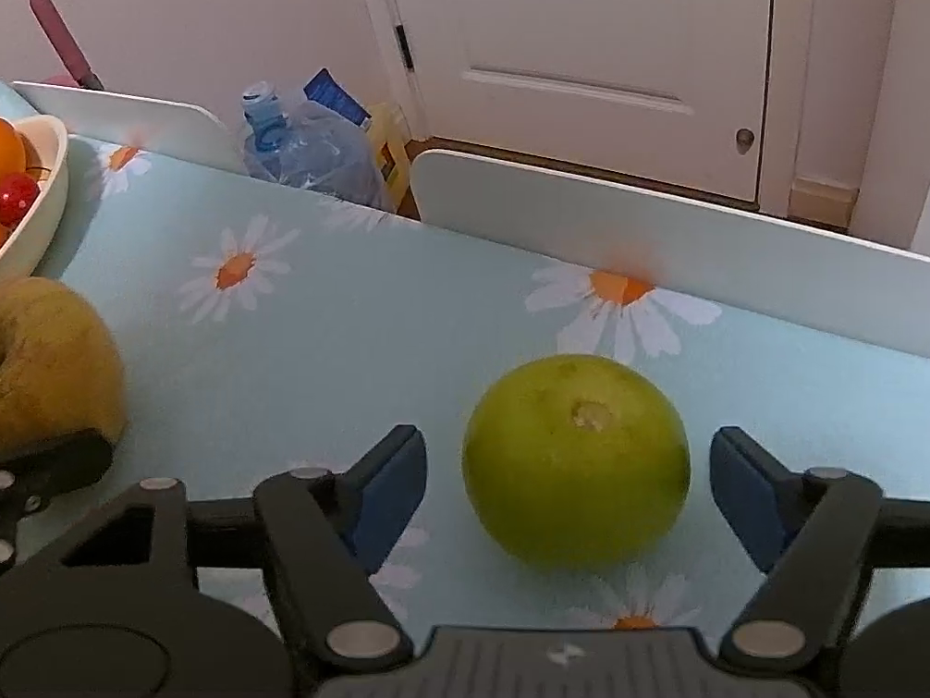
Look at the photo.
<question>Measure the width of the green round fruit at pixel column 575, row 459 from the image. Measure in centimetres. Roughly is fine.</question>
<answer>5</answer>
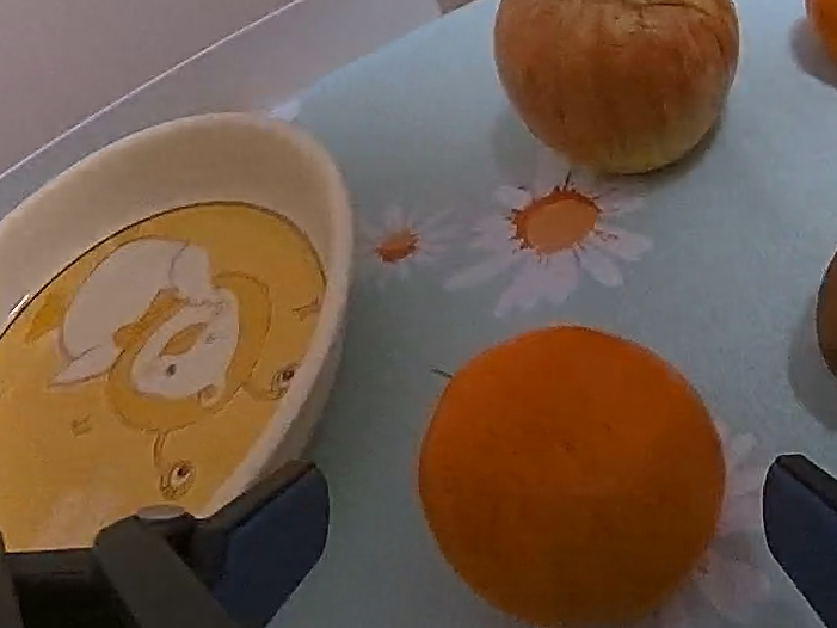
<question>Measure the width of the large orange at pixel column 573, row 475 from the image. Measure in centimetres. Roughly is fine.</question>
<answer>6</answer>
